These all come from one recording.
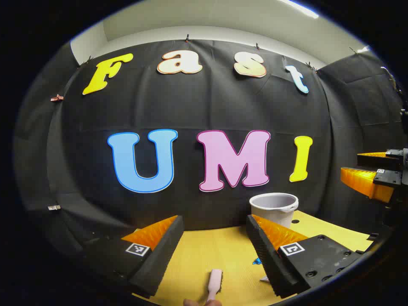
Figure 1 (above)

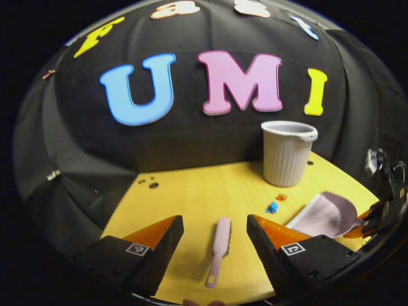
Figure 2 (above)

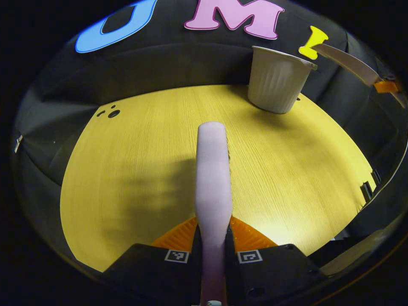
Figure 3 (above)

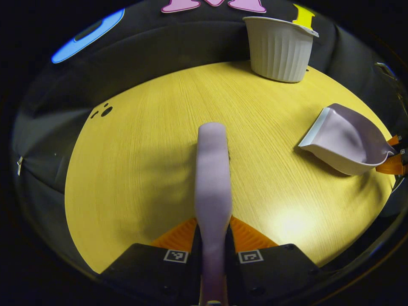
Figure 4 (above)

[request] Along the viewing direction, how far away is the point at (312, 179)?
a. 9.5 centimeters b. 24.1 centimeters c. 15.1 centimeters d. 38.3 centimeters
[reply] c. 15.1 centimeters
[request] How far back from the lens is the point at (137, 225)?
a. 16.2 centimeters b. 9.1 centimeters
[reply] a. 16.2 centimeters
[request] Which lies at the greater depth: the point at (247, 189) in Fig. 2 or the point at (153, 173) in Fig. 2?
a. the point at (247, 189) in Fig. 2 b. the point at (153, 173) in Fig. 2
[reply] b. the point at (153, 173) in Fig. 2
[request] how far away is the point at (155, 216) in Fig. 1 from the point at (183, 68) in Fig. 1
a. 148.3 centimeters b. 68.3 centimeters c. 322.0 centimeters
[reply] b. 68.3 centimeters
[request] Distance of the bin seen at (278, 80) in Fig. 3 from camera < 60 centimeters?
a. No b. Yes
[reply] b. Yes
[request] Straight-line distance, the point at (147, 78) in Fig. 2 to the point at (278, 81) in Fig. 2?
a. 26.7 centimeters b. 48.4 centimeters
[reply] b. 48.4 centimeters
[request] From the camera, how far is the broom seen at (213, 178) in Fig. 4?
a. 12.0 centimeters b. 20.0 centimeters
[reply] a. 12.0 centimeters
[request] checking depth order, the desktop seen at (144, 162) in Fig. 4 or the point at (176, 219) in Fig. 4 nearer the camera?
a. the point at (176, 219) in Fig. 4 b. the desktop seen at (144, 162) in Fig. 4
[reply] a. the point at (176, 219) in Fig. 4
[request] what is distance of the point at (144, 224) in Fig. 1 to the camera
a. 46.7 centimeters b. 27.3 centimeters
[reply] a. 46.7 centimeters
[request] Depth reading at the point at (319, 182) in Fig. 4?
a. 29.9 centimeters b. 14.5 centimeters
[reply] b. 14.5 centimeters
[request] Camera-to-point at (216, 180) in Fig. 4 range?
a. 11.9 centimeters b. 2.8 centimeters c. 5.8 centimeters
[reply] a. 11.9 centimeters
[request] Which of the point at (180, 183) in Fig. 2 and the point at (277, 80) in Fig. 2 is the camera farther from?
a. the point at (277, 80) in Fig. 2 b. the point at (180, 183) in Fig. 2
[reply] b. the point at (180, 183) in Fig. 2
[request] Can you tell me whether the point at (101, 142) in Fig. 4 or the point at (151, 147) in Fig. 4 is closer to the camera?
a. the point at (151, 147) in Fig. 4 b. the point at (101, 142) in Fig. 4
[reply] a. the point at (151, 147) in Fig. 4
